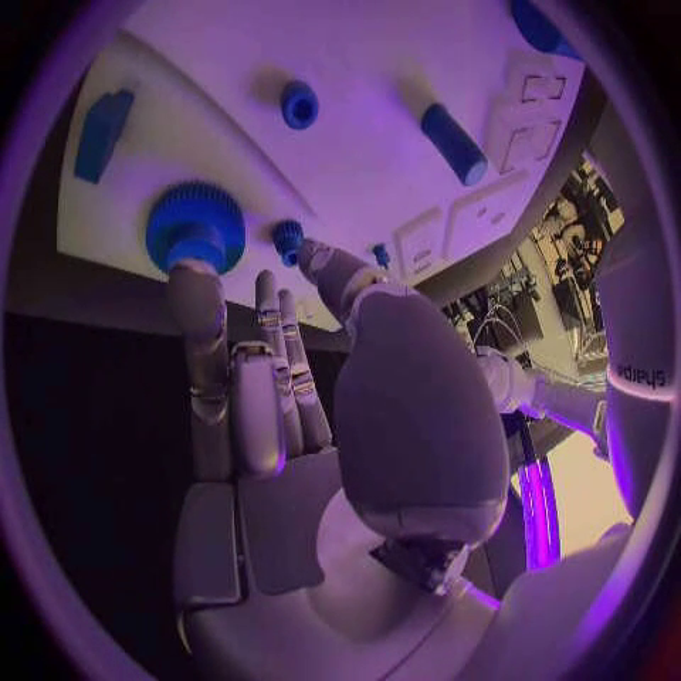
- Distance of pixel (250, 270) relative to pixel (437, 236) in metres? A rough figure will do.
- 0.20 m.
- the depth at the small blue peg seen at (288, 239) in metres? A rough figure will do.
- 0.12 m.
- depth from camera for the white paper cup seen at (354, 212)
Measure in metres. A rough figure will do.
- I can't answer that: there isn't a white paper cup in the photo.
- Find the distance between pixel (414, 275) and pixel (389, 179). Measure in metres. A rough figure will do.
- 0.18 m.
- Give a pixel on the board, and its distance along the optical axis in metres.
- (369, 186), 0.11 m
- Range to the gear seen at (197, 229) in metres? A rough figure will do.
- 0.08 m.
